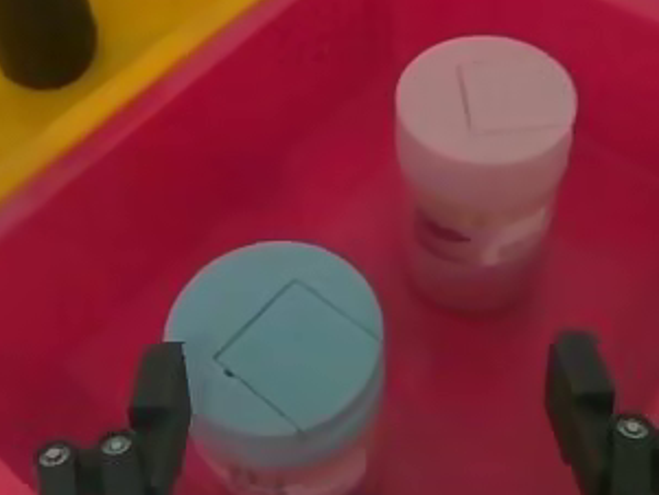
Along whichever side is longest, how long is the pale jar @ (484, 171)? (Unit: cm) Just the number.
8.7

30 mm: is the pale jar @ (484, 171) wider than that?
yes

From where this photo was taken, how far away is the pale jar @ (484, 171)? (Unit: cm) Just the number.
22.7

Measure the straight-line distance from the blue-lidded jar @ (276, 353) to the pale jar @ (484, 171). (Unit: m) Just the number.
0.075

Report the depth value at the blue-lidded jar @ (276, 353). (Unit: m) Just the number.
0.190

